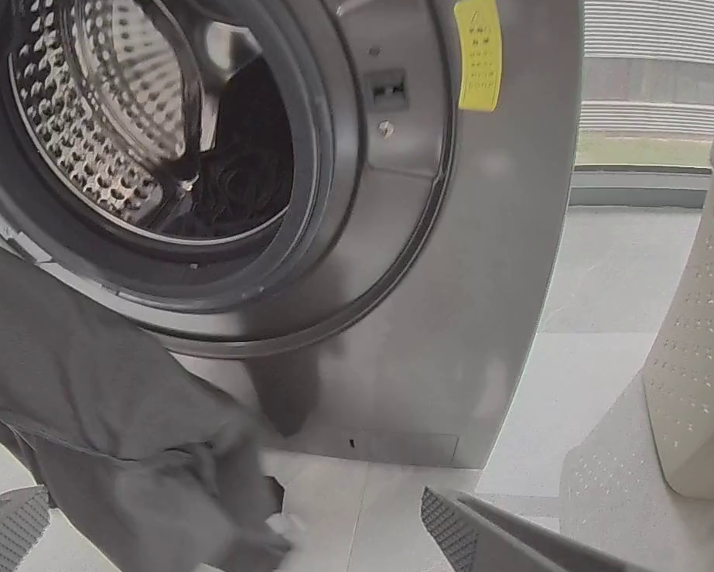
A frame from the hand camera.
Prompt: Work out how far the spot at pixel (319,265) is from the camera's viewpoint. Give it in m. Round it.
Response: That's 0.29m.

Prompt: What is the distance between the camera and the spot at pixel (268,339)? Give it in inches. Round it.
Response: 14in, roughly.

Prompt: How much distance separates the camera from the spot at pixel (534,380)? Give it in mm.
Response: Somewhere near 596mm.

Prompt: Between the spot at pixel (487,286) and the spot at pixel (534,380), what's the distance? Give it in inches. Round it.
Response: 15in or so.

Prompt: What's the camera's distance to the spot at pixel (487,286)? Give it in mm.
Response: I'd say 280mm.

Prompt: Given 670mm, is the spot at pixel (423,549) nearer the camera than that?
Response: yes

